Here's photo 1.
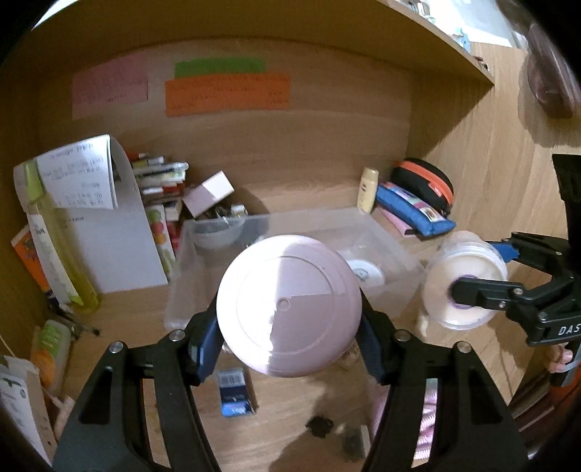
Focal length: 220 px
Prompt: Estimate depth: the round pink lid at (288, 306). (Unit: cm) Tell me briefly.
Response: Roughly 8.2 cm from the viewpoint.

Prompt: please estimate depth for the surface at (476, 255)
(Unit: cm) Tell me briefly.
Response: Somewhere near 10.4 cm.

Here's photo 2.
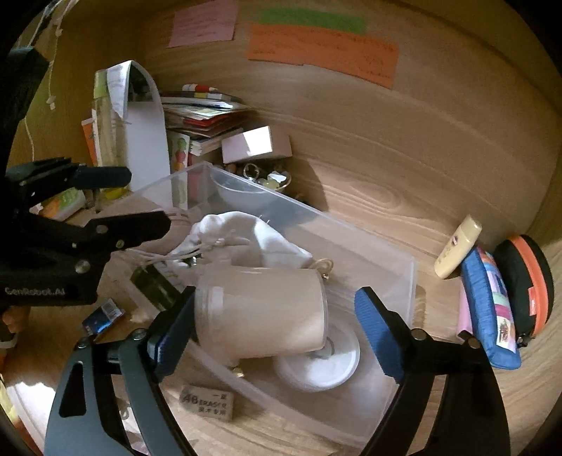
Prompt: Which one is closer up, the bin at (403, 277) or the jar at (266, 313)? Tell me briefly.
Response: The jar is in front.

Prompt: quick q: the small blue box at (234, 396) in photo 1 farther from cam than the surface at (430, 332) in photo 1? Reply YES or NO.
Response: NO

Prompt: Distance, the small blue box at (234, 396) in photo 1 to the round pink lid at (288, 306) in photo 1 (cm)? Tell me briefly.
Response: About 14.6 cm.

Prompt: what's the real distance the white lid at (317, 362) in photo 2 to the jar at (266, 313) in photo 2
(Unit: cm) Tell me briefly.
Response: Best guess: 6.6 cm.

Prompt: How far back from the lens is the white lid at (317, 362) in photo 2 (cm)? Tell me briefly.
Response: 13.2 cm.

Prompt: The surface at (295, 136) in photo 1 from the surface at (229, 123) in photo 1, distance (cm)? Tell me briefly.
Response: Somewhere around 12.1 cm.

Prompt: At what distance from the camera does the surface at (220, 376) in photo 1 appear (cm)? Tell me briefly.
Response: 17.3 cm or so.

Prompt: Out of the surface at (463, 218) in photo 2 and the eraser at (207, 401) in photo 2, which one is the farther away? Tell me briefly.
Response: The surface at (463, 218) in photo 2 is farther.

